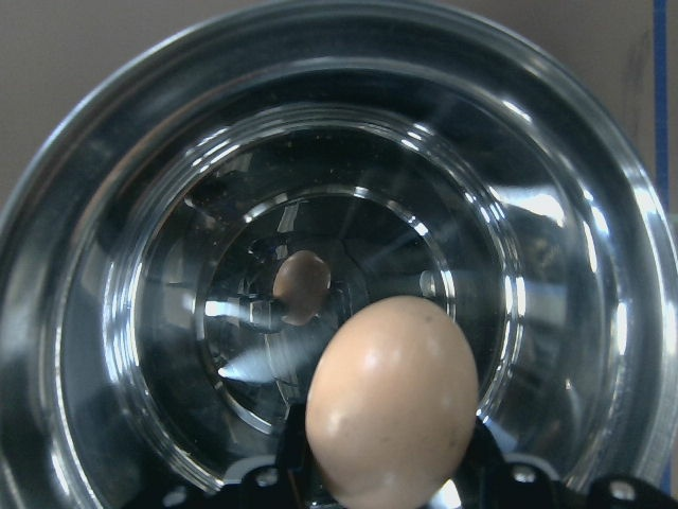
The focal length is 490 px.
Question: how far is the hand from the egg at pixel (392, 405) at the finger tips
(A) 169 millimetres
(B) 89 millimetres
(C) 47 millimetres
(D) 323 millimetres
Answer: C

